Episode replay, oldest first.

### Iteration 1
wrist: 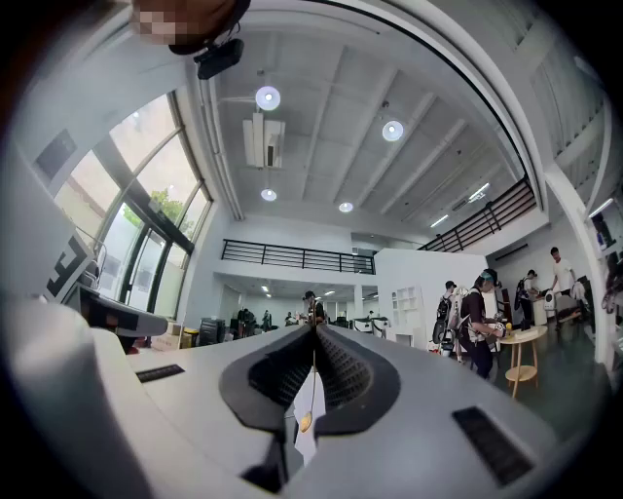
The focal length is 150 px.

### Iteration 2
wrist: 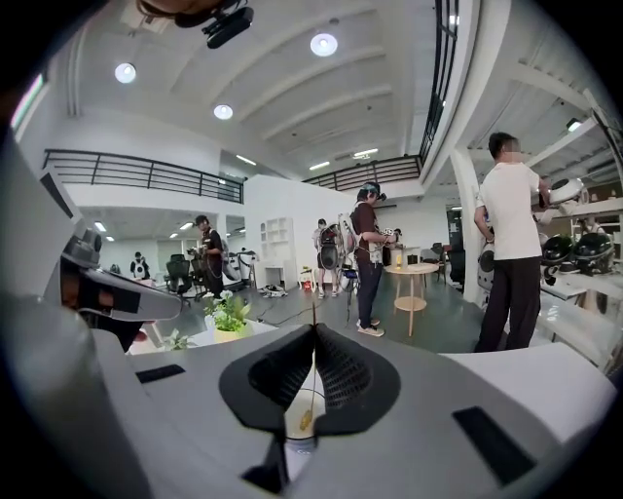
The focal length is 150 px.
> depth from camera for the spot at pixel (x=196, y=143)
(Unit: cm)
The spot at pixel (x=196, y=143) sits about 363 centimeters away.
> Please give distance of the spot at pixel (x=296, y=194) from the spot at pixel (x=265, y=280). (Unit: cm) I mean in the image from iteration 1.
Close to 421 centimeters.
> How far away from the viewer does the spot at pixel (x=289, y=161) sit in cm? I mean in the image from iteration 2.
The spot at pixel (x=289, y=161) sits about 818 centimeters away.
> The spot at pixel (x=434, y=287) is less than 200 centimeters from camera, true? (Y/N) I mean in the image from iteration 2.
N
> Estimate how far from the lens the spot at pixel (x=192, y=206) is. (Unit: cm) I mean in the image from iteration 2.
Estimated at 371 centimeters.
